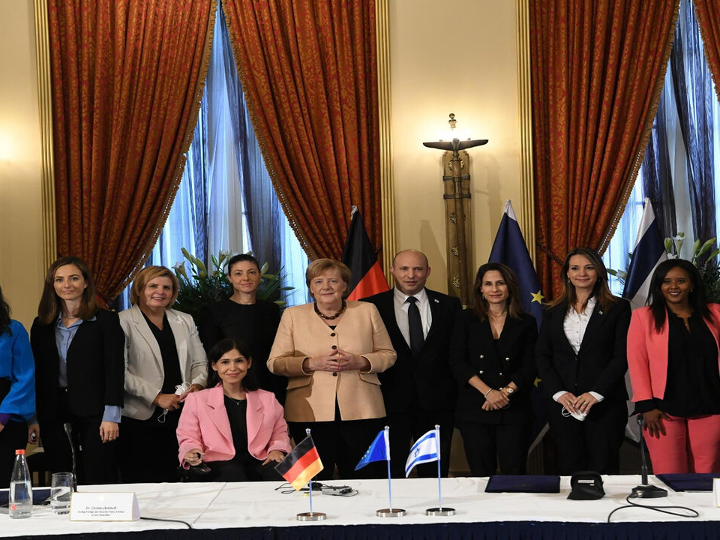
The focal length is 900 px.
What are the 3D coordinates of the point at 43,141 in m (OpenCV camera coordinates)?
(-2.21, -0.90, 6.29)

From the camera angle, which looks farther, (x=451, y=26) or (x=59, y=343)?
(x=451, y=26)

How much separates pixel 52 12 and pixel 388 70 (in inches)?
94.7

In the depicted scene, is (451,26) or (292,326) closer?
(292,326)

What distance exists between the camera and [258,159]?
6623 mm

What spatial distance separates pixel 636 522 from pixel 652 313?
2069mm

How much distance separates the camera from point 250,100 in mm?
6439

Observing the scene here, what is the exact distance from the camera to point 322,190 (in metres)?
6.36

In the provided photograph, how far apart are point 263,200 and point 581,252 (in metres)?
2.73

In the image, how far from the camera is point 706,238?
6.45 meters

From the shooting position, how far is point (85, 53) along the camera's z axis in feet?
20.8

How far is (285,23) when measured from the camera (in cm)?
647

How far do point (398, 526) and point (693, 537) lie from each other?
0.87m

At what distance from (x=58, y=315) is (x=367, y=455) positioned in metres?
2.12

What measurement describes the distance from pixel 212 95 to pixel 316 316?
265 cm

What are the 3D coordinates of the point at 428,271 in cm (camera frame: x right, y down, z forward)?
(39, 1, 509)

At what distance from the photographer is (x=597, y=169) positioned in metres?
6.32

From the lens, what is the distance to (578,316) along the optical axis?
4.64 meters

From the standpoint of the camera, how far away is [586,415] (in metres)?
4.47

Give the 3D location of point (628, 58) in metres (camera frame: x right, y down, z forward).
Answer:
(1.89, -1.49, 6.34)
